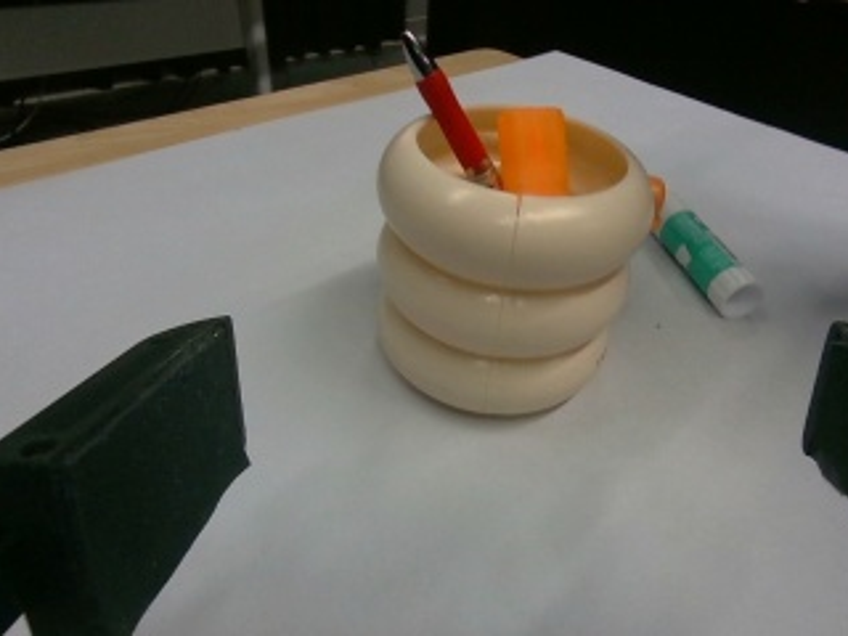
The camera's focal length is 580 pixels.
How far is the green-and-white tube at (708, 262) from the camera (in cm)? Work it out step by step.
True span: about 2.5 cm
Edge pixels: (690, 278), (726, 247)
Span in the image = sqrt((726 - 690)^2 + (278 - 247)^2) = 48 px
Distance = focal length * true span / span in the image = 580 * 2.5 / 48 = 30.2 cm
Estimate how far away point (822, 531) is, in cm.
21.6
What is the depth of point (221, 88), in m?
2.006
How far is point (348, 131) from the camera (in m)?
0.442
